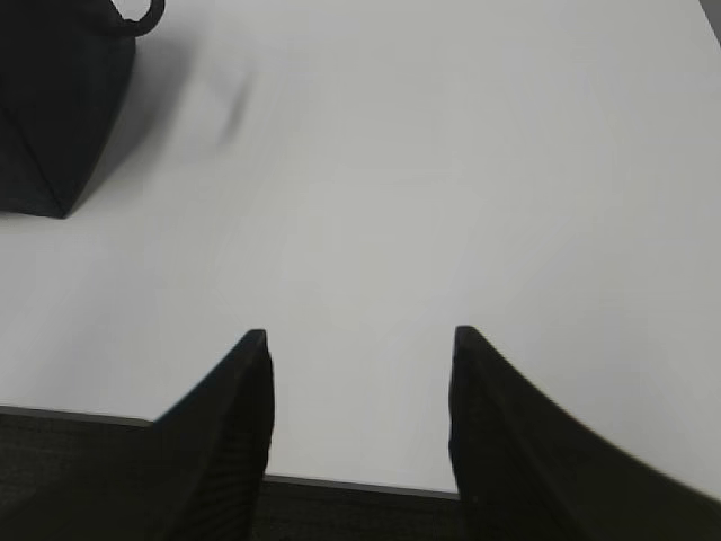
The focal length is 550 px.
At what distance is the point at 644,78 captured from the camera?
1.739 ft

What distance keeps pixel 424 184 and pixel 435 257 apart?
72mm

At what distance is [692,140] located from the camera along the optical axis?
485 millimetres

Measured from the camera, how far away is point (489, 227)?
432mm

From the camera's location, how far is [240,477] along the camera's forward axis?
0.304 feet

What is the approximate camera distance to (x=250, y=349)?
0.342ft

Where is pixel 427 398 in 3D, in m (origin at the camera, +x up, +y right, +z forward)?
(-0.095, 0.041, 0.355)

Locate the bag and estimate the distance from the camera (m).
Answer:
[56,102], 0.396 m

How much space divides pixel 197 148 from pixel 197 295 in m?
0.146

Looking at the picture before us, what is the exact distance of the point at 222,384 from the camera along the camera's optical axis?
9.2cm

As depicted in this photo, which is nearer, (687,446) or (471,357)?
(471,357)

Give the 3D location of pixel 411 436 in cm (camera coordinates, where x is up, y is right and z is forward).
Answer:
(-11.5, 3.0, 34.1)

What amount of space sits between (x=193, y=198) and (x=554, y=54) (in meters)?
0.374

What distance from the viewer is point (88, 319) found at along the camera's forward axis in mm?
385

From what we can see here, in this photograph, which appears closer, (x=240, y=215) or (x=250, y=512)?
(x=250, y=512)

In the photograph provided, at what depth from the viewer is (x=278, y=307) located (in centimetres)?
39.1

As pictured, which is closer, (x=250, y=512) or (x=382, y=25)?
(x=250, y=512)

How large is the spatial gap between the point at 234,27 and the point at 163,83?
0.340 ft
